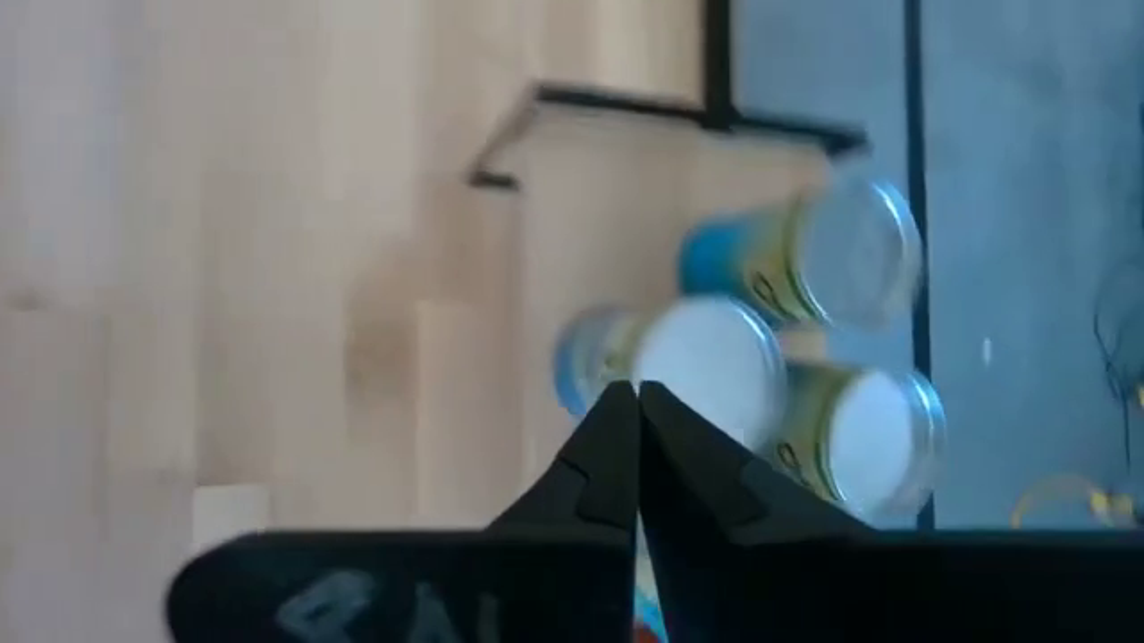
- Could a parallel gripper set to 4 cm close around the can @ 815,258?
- No.
